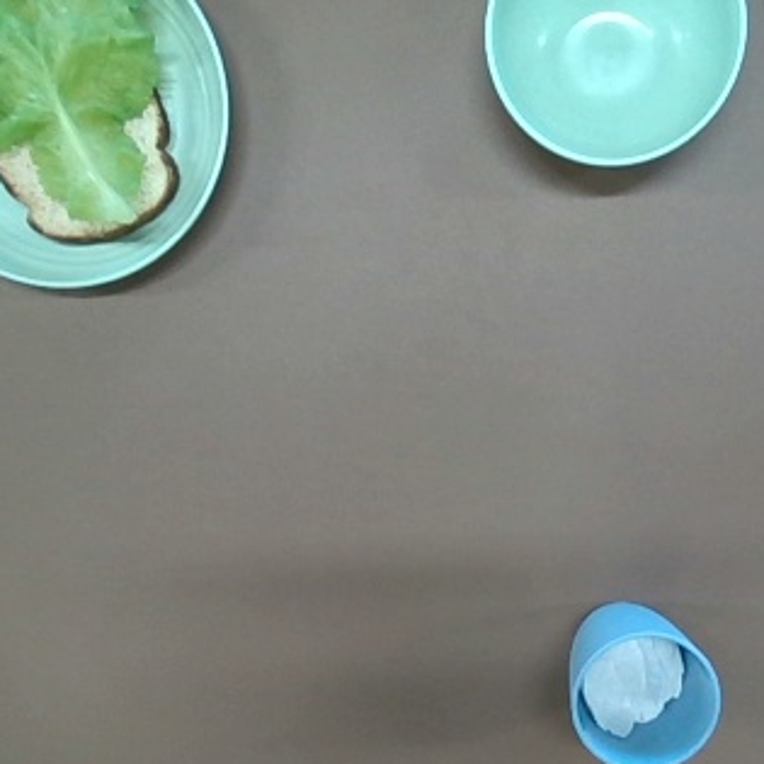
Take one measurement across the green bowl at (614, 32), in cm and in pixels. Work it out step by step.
True size ≈ 13.5 cm
Opposite edges: (486, 44), (743, 44)
Size in the image = 743 − 486 = 257 px
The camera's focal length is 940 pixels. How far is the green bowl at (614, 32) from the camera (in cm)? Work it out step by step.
Depth = focal length × true size ÷ size in the image = 940 × 13.5 ÷ 257 = 49.4 cm
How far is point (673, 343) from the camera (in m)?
0.564
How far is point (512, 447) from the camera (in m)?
0.578
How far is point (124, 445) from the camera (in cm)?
58.4
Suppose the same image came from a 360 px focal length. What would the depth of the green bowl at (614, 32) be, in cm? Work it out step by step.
Depth = focal length × true size ÷ size in the image = 360 × 13.5 ÷ 257 = 18.9 cm
